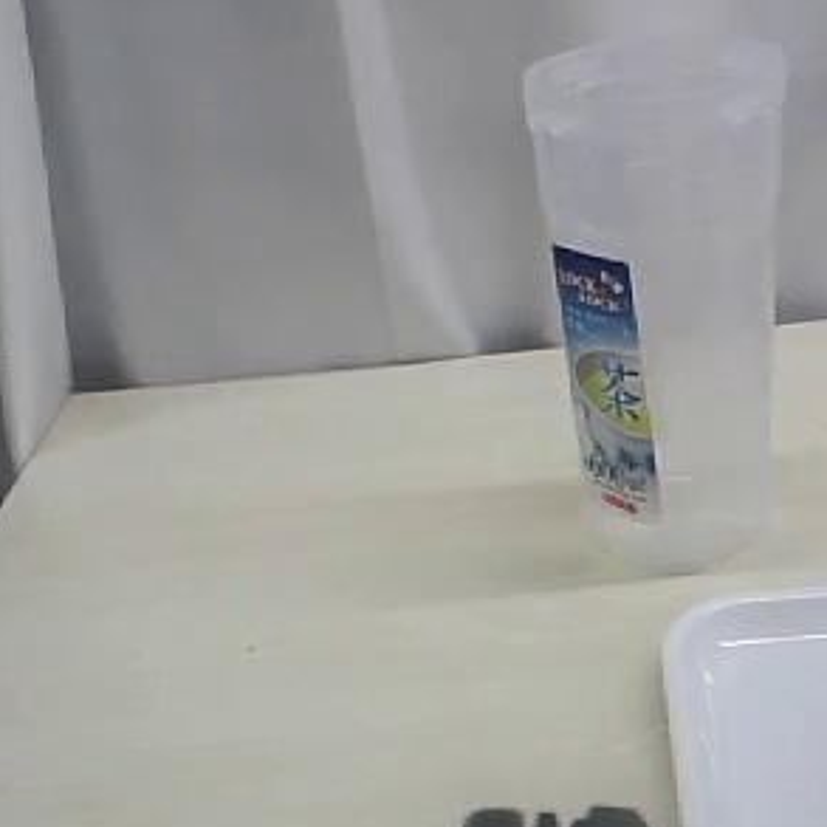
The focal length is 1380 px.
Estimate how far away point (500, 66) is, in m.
0.607
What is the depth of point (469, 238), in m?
0.656
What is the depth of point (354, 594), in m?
0.512
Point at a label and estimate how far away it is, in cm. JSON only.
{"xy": [594, 286], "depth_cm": 44.8}
